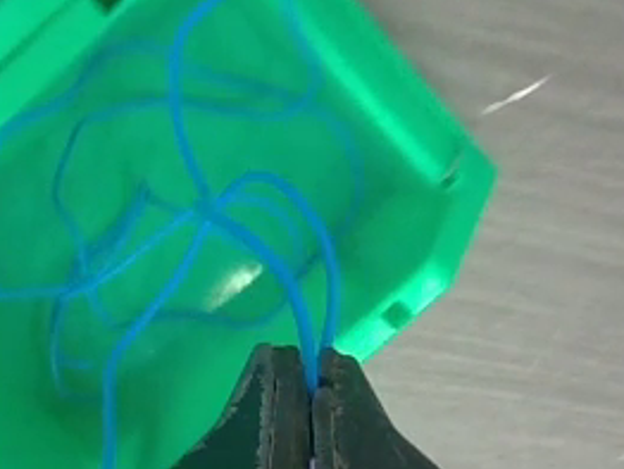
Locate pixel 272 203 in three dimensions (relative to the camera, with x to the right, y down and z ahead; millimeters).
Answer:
(-13, -10, 323)

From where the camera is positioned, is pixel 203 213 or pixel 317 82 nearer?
pixel 317 82

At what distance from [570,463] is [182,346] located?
6.09 inches

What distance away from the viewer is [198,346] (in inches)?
12.97

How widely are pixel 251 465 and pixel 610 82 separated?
0.887 ft

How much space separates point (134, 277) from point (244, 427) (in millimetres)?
223

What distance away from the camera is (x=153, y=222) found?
32.2cm

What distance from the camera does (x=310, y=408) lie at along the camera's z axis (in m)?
0.116

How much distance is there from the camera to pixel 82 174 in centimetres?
31.6

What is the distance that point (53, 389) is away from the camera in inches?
12.93

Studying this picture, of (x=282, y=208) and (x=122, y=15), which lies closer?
(x=122, y=15)

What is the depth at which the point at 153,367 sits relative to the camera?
0.331m

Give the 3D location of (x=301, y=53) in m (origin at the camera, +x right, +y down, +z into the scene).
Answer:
(-0.003, -0.056, 0.293)

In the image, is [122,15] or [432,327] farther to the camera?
[432,327]

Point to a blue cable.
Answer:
(172, 196)

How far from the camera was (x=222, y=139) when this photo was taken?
1.044 feet

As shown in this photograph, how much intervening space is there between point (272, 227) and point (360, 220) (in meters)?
0.031

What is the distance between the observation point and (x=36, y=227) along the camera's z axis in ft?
1.044
